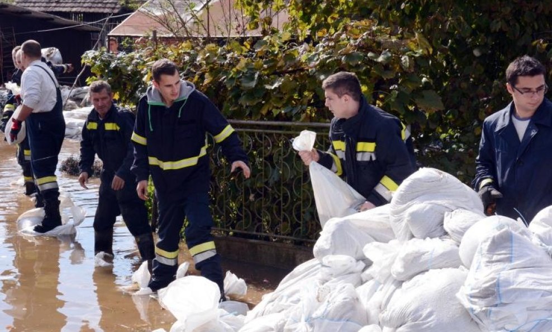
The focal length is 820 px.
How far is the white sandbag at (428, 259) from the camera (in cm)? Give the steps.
Opposite edges: (391, 267), (458, 250)
Physical size: about 30.5 cm
Size in the image = sqrt((458 - 391)^2 + (267 - 250)^2) = 69 px
Depth = focal length * physical size / size in the image = 820 * 30.5 / 69 = 362.5 cm
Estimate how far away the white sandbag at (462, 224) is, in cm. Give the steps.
Opposite edges: (484, 215), (457, 242)
Physical size: about 17.2 cm
Size in the image = sqrt((484 - 457)^2 + (242 - 215)^2) = 38 px
Depth = focal length * physical size / size in the image = 820 * 17.2 / 38 = 371.2 cm
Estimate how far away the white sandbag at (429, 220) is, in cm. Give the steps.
Opposite edges: (406, 210), (448, 210)
Physical size: about 19.8 cm
Size in the image = 448 - 406 = 42 px
Depth = focal length * physical size / size in the image = 820 * 19.8 / 42 = 386.6 cm
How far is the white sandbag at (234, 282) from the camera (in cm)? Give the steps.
Opposite edges: (229, 270), (229, 295)
Physical size: about 17.7 cm
Size in the image = 295 - 270 = 25 px
Depth = focal length * physical size / size in the image = 820 * 17.7 / 25 = 580.6 cm
